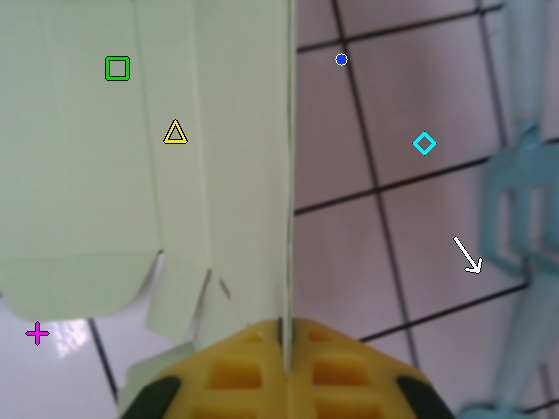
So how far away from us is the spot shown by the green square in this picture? 196 mm
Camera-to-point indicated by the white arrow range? 249 mm
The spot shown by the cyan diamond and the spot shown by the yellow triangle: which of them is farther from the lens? The spot shown by the cyan diamond
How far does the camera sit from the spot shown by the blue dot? 222 mm
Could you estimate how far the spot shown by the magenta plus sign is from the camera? 209 mm
